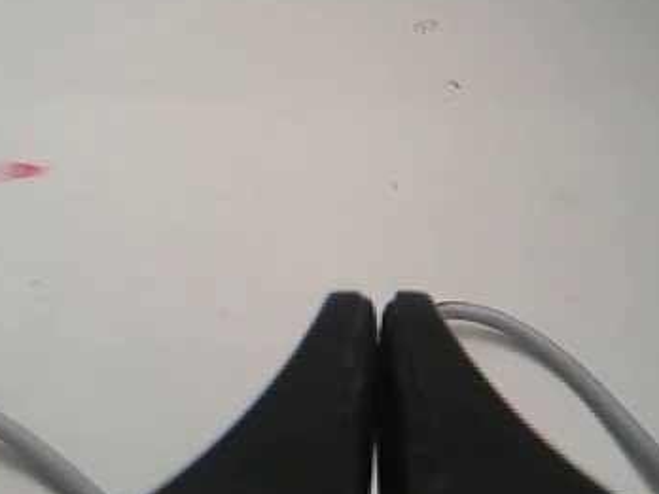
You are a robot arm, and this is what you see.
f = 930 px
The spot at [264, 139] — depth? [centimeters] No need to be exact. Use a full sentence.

The spot at [264, 139] has a depth from the camera of 46 cm.

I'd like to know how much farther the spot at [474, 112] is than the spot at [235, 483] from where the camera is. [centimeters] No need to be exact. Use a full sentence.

The depth offset of the spot at [474, 112] relative to the spot at [235, 483] is 41 cm.

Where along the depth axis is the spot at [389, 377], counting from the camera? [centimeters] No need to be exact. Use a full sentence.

In this image, the depth of the spot at [389, 377] is roughly 10 cm.

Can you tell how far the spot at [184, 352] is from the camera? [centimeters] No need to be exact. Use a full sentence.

The z-distance from the camera to the spot at [184, 352] is 35 cm.

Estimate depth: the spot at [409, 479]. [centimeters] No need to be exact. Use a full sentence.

Looking through the camera, the spot at [409, 479] is about 8 cm away.

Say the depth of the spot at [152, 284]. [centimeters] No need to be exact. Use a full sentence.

In camera coordinates, the spot at [152, 284] has a depth of 38 cm.

